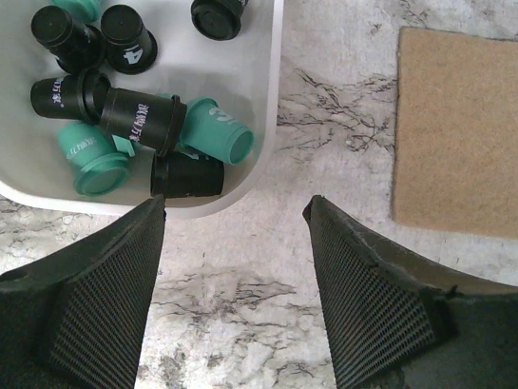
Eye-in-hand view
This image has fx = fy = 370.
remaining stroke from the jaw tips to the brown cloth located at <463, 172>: 8 cm.
